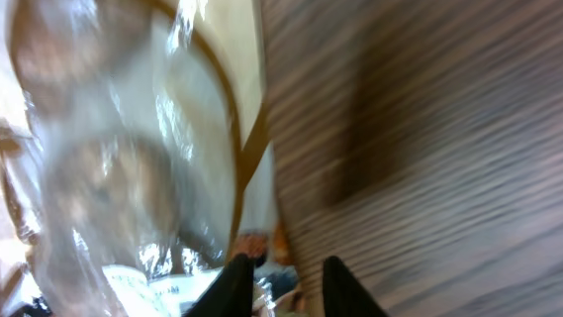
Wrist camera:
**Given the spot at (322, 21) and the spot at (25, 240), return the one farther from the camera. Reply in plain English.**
The spot at (25, 240) is more distant.

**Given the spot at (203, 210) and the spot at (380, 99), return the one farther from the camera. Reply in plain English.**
The spot at (203, 210) is more distant.

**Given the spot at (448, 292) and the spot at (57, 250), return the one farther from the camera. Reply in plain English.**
The spot at (57, 250) is more distant.

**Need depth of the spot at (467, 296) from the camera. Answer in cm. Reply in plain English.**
I'd estimate 10.9 centimetres.

